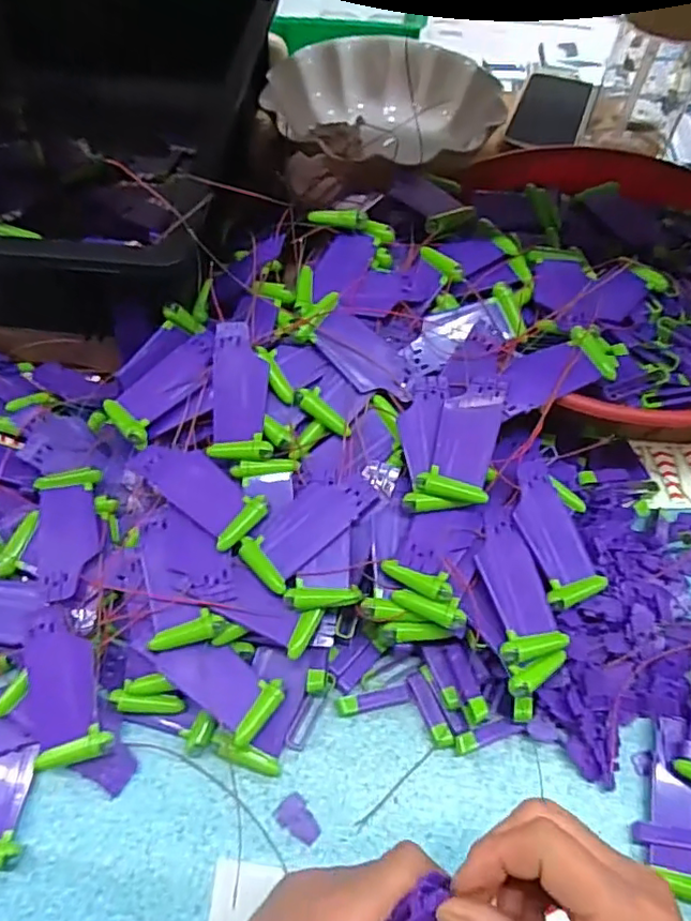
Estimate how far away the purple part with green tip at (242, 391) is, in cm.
39.6
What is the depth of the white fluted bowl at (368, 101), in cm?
59.1
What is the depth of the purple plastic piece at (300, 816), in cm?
34.2
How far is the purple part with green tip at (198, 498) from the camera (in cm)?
38.5
